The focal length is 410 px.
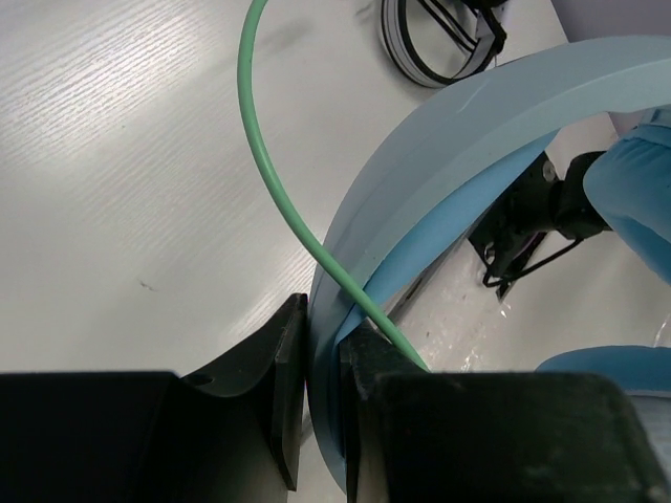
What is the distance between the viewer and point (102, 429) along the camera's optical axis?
31 mm

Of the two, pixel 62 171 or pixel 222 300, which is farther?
pixel 222 300

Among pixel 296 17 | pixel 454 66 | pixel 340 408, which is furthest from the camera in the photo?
pixel 454 66

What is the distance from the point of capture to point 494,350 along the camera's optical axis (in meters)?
0.534

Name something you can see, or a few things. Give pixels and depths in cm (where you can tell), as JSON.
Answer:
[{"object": "pale green cable", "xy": [262, 157]}, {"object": "headband", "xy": [472, 136], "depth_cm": 8.5}]

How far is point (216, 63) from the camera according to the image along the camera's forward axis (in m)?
0.343

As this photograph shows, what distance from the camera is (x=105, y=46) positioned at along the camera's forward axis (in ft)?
0.982

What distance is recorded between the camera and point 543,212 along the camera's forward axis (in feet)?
1.626

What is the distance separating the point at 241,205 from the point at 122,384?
0.334 meters

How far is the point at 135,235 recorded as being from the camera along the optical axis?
0.312 m

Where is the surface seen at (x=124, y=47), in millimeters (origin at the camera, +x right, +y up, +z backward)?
(-162, 158, -306)

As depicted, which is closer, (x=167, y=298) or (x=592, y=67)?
(x=592, y=67)

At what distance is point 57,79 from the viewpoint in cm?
28.4

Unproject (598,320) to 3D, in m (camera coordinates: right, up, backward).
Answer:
(0.430, -0.104, -0.673)

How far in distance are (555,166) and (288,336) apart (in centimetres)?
61.7

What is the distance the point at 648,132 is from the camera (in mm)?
116

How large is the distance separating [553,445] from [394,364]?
0.177ft

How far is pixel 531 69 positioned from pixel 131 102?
1.008 feet
